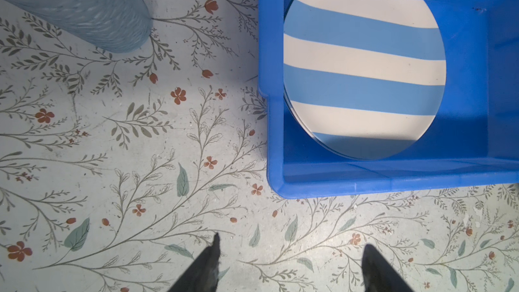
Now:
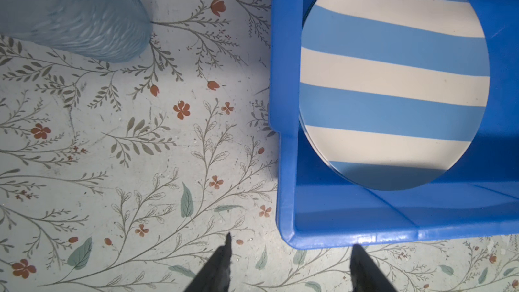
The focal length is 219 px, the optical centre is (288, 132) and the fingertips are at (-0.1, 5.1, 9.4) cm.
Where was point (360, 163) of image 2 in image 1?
[341, 135]
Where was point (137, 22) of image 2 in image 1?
[140, 15]
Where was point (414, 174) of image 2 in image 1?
[388, 145]
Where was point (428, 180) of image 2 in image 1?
[400, 149]
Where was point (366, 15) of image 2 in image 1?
[338, 9]
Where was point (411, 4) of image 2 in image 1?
[375, 1]
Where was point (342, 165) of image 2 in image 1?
[325, 136]
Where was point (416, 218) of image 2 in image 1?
[390, 174]
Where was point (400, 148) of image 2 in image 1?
[375, 122]
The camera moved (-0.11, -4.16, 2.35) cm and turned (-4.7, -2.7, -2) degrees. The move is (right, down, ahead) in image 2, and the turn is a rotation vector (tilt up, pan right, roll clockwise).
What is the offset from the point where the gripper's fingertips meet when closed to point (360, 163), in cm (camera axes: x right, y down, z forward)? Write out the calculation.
Match in image 1: (341, 135)
Lens distortion: small
With the camera's turn undone = (341, 135) rotated by (4.7, 2.7, 2) degrees = (352, 119)
Parallax in y = 119 - 163 = -44 px
Pixels from centre = 119 - 132 = -13 px
Depth = (focal length * move down - pixels from centre * move ahead) / parallax = (219 * (-4.16) - (-13) * 2.35) / (-44) = (-911.04 - (-30.55)) / (-44) = -880.49 / (-44) = 20.0 cm
Right of the camera: about 6.7 cm
Down from the camera: about 2.6 cm
From the fingertips = (right, down, depth) - fingertips = (6.7, 2.6, 20.0) - (-0.1, 5.1, 9.4) = (6.8, -2.5, 10.6) cm
Between the fingers? no
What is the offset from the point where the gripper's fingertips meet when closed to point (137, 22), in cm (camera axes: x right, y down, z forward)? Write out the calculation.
Match in image 1: (140, 15)
Lens distortion: small
With the camera's turn undone = (140, 15) rotated by (4.7, 2.7, 2) degrees = (152, -10)
Parallax in y = -10 - 22 = -32 px
Pixels from centre = -10 - 132 = -142 px
Depth = (focal length * move down - pixels from centre * move ahead) / parallax = (219 * (-4.16) - (-142) * 2.35) / (-32) = (-911.04 - (-333.7)) / (-32) = -577.34 / (-32) = 18.0 cm
Right of the camera: about -12.5 cm
Down from the camera: about -8.5 cm
From the fingertips = (right, down, depth) - fingertips = (-12.5, -8.5, 18.0) - (-0.1, 5.1, 9.4) = (-12.4, -13.6, 8.6) cm
Between the fingers? no
